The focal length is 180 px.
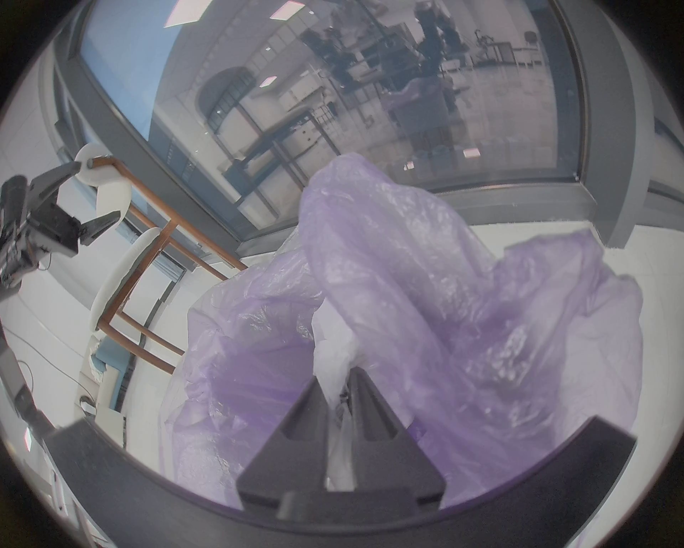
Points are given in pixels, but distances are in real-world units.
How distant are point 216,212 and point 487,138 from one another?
1174mm

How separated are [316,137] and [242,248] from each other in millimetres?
745

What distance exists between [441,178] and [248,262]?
93.3 cm

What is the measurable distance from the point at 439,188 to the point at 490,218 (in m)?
0.152

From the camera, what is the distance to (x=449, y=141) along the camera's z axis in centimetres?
32.0

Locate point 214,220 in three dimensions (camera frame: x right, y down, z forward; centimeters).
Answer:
(-70.1, -30.4, 86.7)

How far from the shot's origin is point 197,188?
2.519ft

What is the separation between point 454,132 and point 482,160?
92 millimetres

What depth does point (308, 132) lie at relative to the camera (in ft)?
1.424

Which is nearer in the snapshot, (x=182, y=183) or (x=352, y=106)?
(x=352, y=106)

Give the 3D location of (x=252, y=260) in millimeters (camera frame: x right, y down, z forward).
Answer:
(-465, -80, 901)

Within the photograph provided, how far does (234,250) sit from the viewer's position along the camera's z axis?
0.966 meters

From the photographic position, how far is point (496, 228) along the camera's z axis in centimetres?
32.1

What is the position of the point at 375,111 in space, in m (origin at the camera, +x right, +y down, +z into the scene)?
(0.077, -0.374, 0.330)

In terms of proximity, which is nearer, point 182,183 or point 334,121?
point 334,121

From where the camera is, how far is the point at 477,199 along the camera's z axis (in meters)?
0.331

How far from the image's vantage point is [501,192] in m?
0.301

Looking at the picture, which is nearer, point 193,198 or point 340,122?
point 340,122

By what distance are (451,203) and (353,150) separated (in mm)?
289

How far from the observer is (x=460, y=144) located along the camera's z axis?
0.313 m

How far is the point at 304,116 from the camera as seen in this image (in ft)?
1.288
